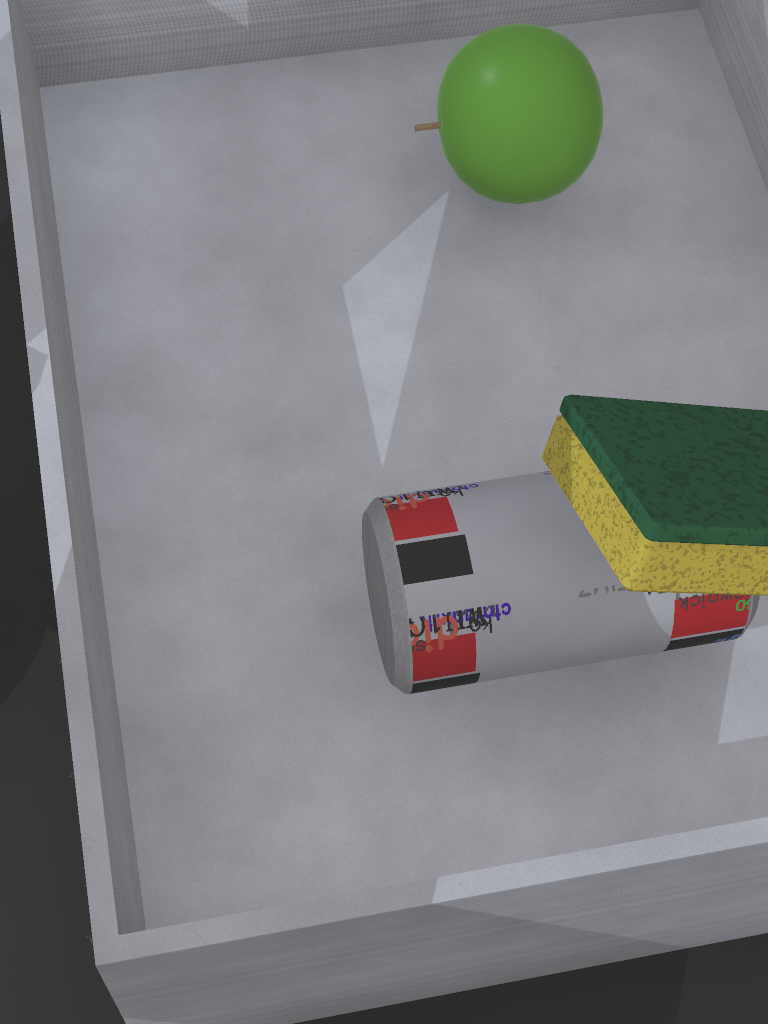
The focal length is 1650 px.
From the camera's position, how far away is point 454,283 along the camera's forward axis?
65.0cm

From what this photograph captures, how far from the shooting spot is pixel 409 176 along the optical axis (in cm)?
67.4

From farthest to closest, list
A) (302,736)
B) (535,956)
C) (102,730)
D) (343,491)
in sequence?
(343,491), (302,736), (535,956), (102,730)

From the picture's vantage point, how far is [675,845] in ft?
1.398

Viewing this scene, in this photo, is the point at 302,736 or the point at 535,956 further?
the point at 302,736

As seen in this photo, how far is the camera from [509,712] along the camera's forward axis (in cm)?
56.6

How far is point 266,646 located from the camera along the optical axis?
0.575 metres

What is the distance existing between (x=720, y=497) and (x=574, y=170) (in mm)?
206

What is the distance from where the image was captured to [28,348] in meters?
0.490

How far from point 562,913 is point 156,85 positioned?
40.1cm

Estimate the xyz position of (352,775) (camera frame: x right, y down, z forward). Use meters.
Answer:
(-0.011, 0.088, 0.554)

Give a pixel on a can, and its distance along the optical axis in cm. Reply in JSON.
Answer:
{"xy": [513, 588], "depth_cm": 52.1}

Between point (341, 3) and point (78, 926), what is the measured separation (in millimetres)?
383

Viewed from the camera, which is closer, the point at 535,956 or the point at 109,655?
the point at 535,956

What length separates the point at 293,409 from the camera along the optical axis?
620 millimetres

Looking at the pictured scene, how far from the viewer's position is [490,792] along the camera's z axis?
55.3 cm

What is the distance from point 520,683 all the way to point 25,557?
7.16 inches

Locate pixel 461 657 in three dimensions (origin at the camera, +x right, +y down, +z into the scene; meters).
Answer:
(0.025, 0.046, 0.526)
